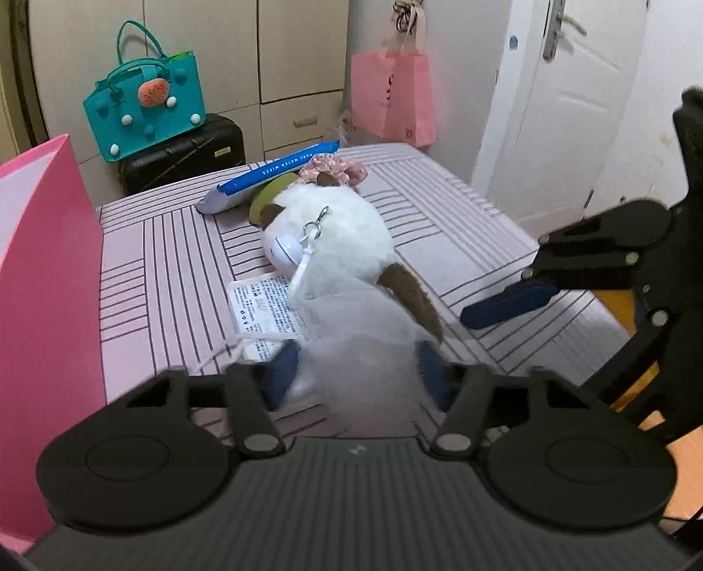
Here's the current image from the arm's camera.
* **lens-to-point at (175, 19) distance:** 606 mm
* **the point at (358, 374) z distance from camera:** 139 mm
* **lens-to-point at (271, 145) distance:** 1104 mm
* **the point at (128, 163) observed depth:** 639 mm
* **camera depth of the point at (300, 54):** 926 mm
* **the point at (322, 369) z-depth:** 142 mm
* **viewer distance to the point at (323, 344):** 144 mm
